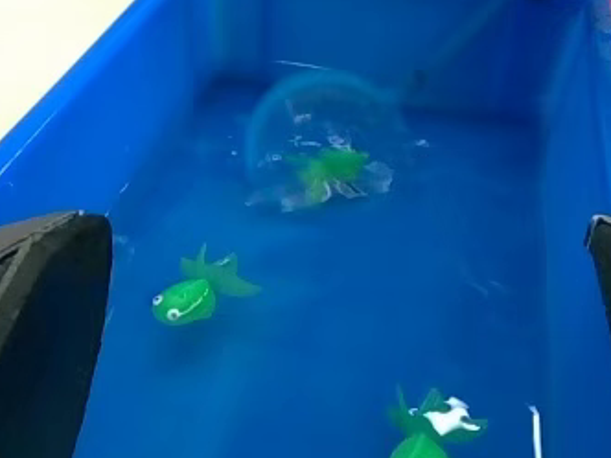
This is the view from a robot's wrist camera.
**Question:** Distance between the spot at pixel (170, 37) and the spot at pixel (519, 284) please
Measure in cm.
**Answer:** 17.8 cm

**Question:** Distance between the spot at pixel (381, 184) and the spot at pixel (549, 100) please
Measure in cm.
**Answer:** 9.0 cm

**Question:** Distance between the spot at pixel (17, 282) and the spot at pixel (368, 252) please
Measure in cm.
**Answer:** 21.7 cm

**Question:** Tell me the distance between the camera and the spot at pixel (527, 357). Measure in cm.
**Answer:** 23.7 cm

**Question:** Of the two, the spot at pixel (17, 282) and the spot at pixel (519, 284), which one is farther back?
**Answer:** The spot at pixel (519, 284)

